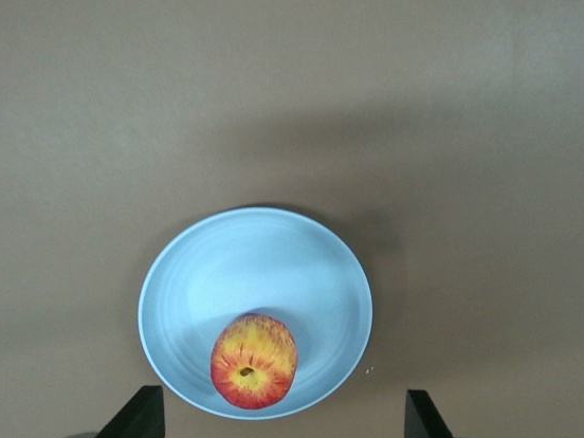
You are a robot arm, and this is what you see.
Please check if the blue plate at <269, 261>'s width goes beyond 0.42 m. No.
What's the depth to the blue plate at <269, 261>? Around 35.8 cm.
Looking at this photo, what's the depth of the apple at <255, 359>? Around 31.8 cm.
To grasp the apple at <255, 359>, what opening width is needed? Around 6.9 cm.
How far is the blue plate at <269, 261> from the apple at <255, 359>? Around 8.5 cm.
